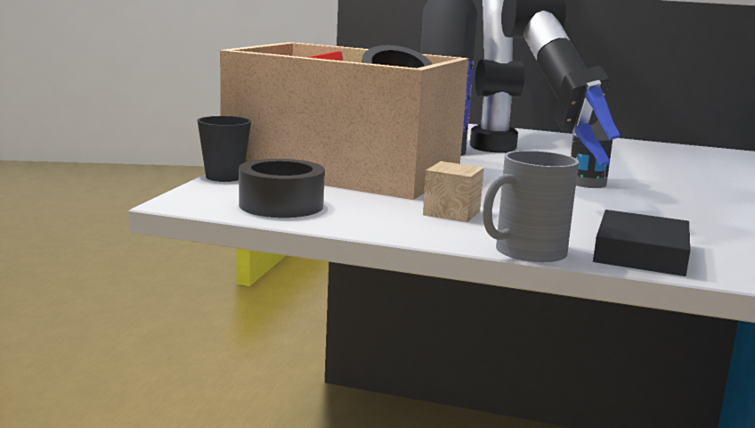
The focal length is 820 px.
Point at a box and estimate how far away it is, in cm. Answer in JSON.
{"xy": [643, 242], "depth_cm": 85.1}
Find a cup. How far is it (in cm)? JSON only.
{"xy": [223, 145], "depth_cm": 109.6}
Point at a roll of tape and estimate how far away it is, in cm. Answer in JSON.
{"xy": [281, 189], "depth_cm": 96.0}
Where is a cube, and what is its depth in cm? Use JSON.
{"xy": [452, 191], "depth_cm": 98.8}
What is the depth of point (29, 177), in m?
3.52
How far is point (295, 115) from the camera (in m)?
1.12
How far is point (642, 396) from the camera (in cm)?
171.0
